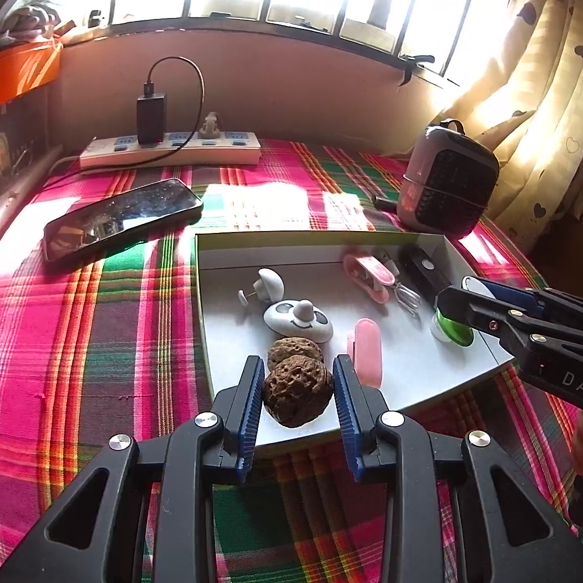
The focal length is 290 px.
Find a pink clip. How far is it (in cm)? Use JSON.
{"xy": [364, 268], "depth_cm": 23.6}
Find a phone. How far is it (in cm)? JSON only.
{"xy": [114, 223], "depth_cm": 22.2}
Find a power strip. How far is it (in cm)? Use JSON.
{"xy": [232, 149], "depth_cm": 34.8}
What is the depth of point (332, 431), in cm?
12.3
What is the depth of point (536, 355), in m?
0.09
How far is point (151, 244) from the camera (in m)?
0.23
